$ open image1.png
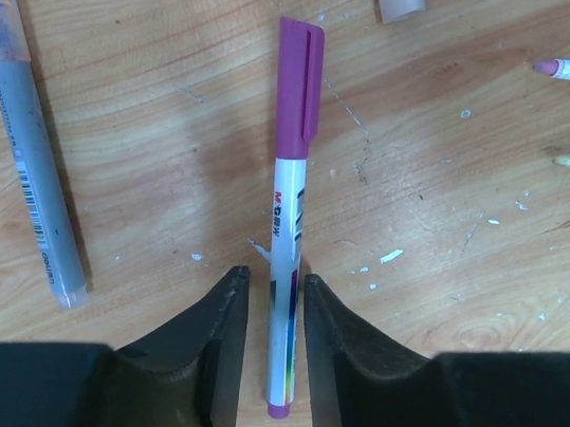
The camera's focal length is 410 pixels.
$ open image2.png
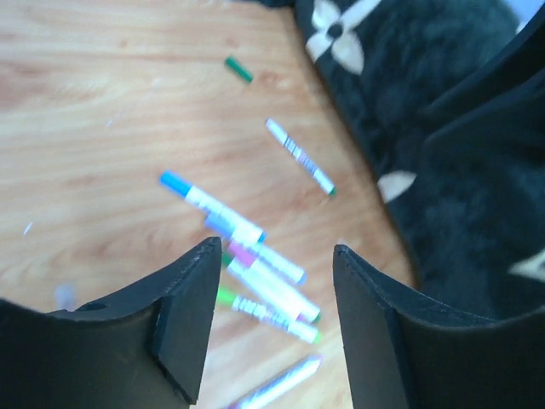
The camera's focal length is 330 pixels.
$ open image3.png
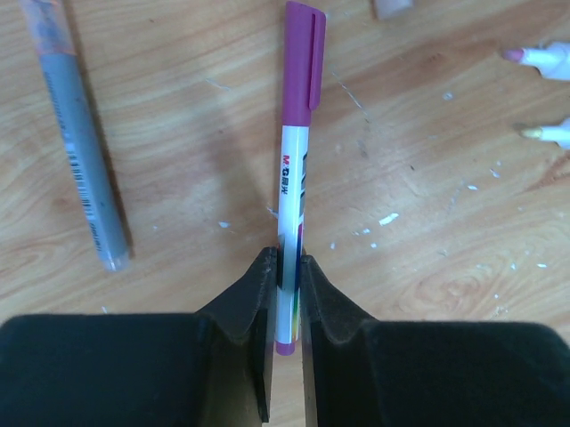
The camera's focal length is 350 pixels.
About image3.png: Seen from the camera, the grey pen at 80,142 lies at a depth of 12.3 centimeters.
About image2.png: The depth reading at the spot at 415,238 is 42.3 centimeters.
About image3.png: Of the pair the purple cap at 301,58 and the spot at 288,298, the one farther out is the spot at 288,298.
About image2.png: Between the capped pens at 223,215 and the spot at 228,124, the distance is 12.5 centimeters.
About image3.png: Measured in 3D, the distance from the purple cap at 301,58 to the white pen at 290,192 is 4.7 centimeters.
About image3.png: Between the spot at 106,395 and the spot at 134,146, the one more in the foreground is the spot at 106,395.
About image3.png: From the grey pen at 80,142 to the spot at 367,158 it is 10.8 centimeters.
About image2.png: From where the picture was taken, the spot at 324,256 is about 39.2 centimeters away.
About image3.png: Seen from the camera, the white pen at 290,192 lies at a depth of 13.4 centimeters.
